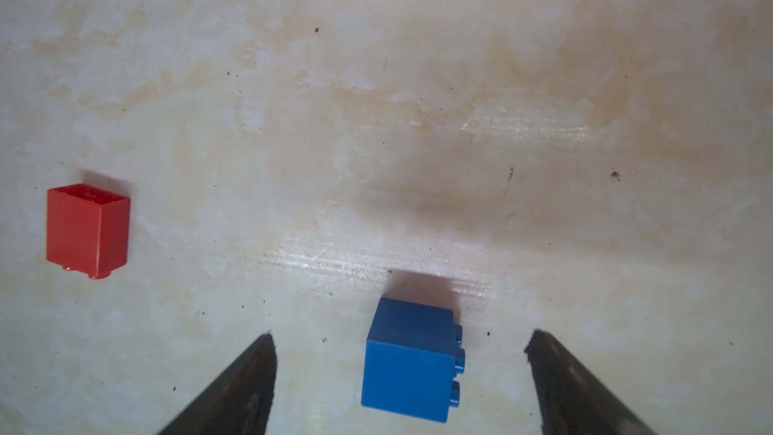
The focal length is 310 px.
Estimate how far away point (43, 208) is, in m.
0.180
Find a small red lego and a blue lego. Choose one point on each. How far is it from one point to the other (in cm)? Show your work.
Small red lego: at (89, 213), depth ≈ 15.8 cm
Blue lego: at (415, 356), depth ≈ 13.0 cm
Difference across the image ≈ 17.5 cm
Depth difference = 15.8 - 13.0 = 2.8 cm
Distance = sqrt(difference across the image^2 + depth difference^2) = sqrt(17.5^2 + 2.8^2) = 17.7 cm
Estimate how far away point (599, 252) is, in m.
0.145
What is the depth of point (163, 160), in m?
0.165
